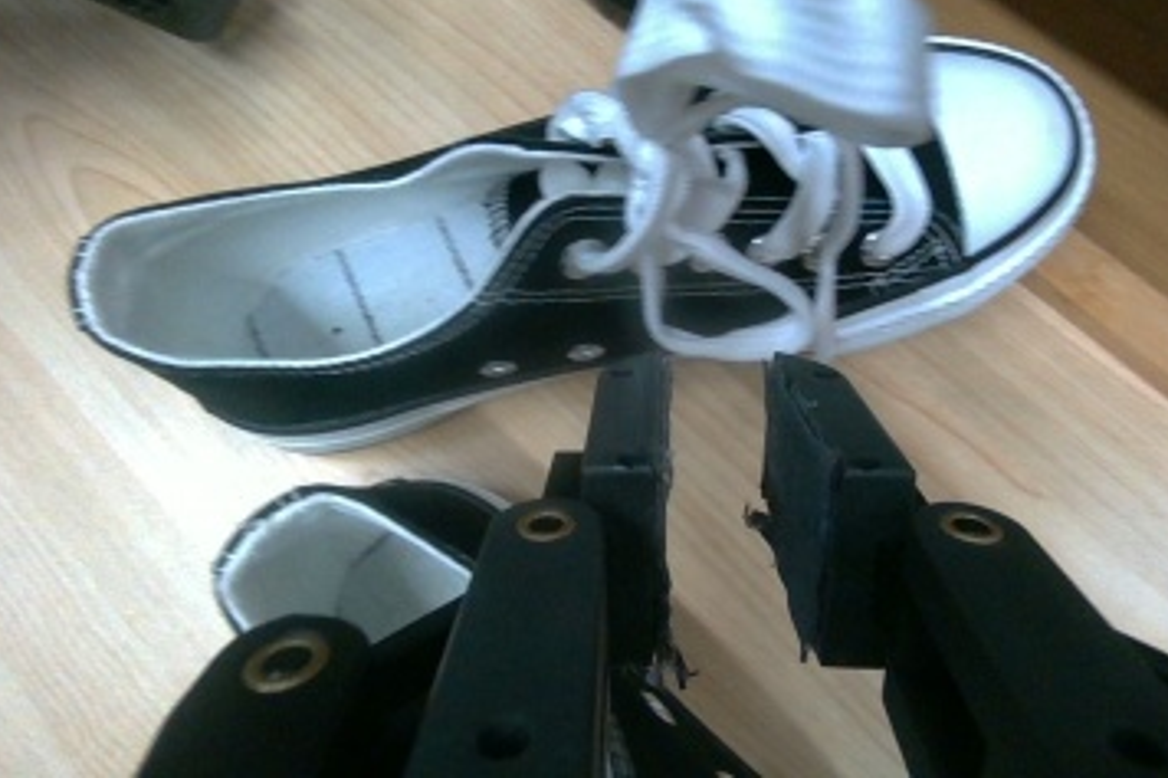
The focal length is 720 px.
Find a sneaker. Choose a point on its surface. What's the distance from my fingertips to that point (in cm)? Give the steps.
Where the fingertips would meet: at (701, 425), depth ~ 11.2 cm
Sneaker: at (730, 221), depth ~ 15.9 cm
Forward = object depth - fingertip depth = 15.9 - 11.2 = 4.7 cm
Right of the fingertips ~ 1.0 cm
Down from the fingertips ~ -4.3 cm
Distance = sqrt(forward**2 + right**2 + down**2) = sqrt(4.7**2 + 1.0**2 + (-4.3)**2) = 6.4 cm
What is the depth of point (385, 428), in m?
0.192
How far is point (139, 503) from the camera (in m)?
0.204
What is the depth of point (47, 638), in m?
0.194
